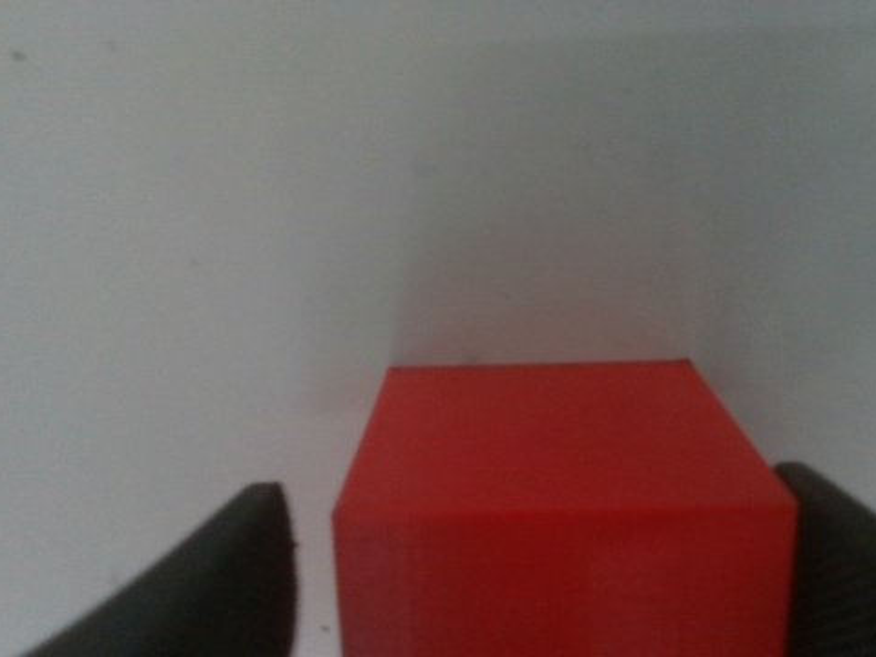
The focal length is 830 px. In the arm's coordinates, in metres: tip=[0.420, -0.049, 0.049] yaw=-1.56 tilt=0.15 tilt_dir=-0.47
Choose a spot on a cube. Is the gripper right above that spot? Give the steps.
Cube: pixel (561, 502)
Where the gripper would land: (532, 544)
Offset right in the image ≈ 0.001 m
Offset up in the image ≈ 0.017 m
Image right, in the arm's axes = (cos(yaw), sin(yaw)) = (cos(-1.56), sin(-1.56)) = (0.011, -1.000)
Image up, in the arm's axes = (-sin(yaw), cos(yaw)) = (1.000, 0.011)
Move = offset right · image right + offset up · image up = 0.001 · (0.011, -1.000) + 0.017 · (1.000, 0.011) = (0.017, -0.001) m
Goal = tip + move = (0.420, -0.049) + (0.017, -0.001) = (0.437, -0.050) m
Distance to move = √(0.017² + (-0.001)²) = 0.017 m
Lined up (within 0.02 m)? 0.017 < 0.02, so yes
